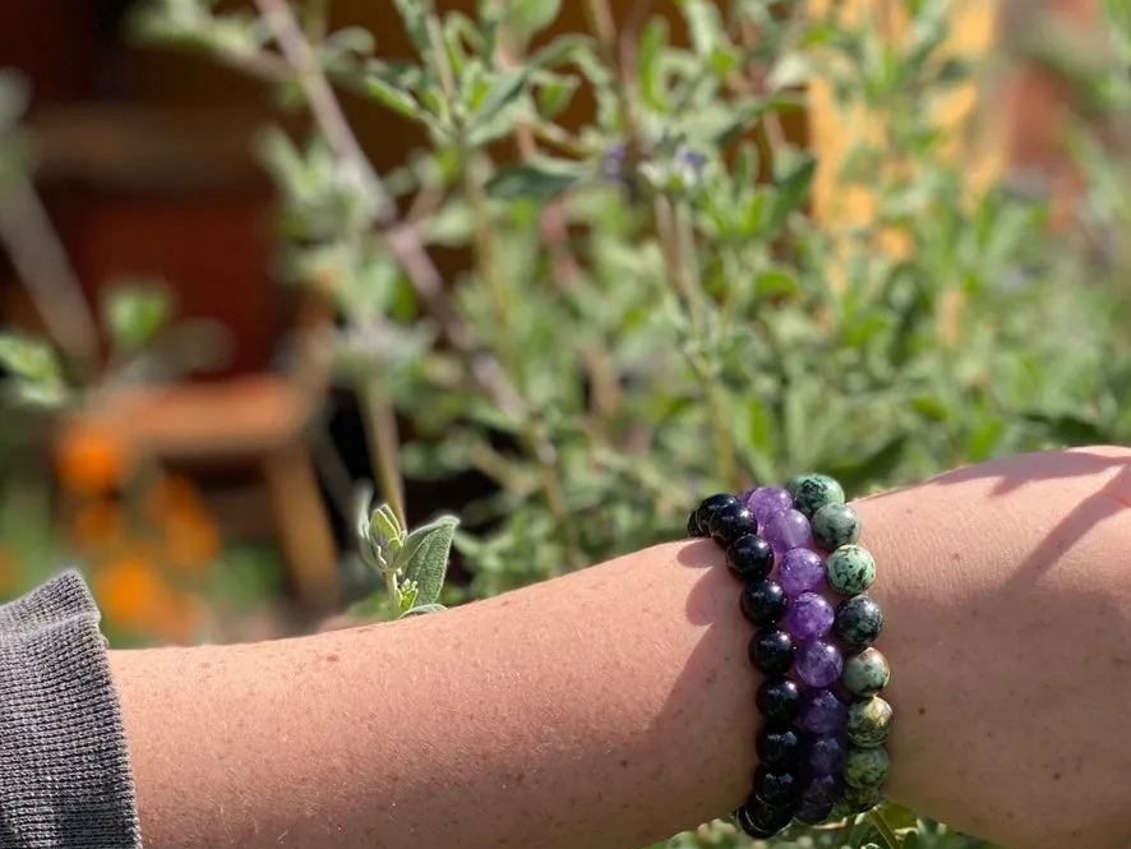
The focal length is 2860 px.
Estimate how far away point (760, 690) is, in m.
0.521
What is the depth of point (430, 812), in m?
0.509
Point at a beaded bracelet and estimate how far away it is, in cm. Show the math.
Position in the image: (806, 649)
Opposite edges: (784, 487), (827, 817)
Apparent size = √((827 − 784)² + (817 − 487)²) = 333 px
Real size ≈ 6.1 cm
Depth = focal length × real size / apparent size = 2860 × 6.1 / 333 = 52.4 cm
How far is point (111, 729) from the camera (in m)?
0.506
